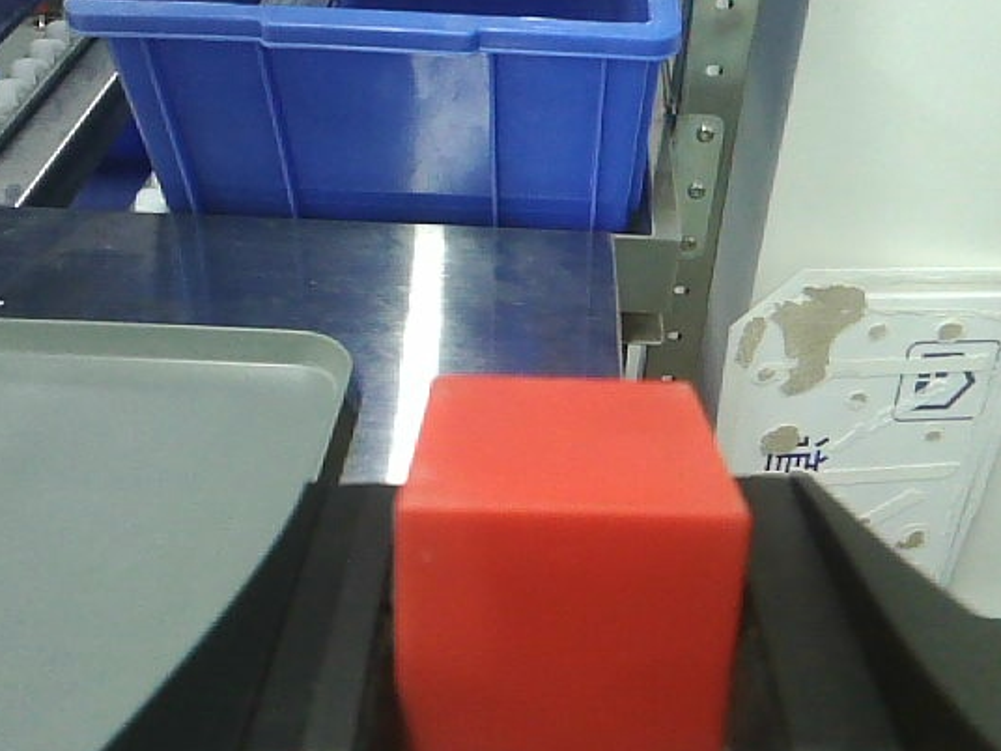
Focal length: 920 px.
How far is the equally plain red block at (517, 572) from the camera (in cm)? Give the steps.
Real size: about 3.1 cm
Endpoints: (394, 572), (744, 572)
Size in the image = 744 - 394 = 350 px
Depth = focal length * real size / size in the image = 920 * 3.1 / 350 = 8.1 cm
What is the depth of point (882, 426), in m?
1.00
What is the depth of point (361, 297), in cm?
54.2
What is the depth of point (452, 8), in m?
0.89
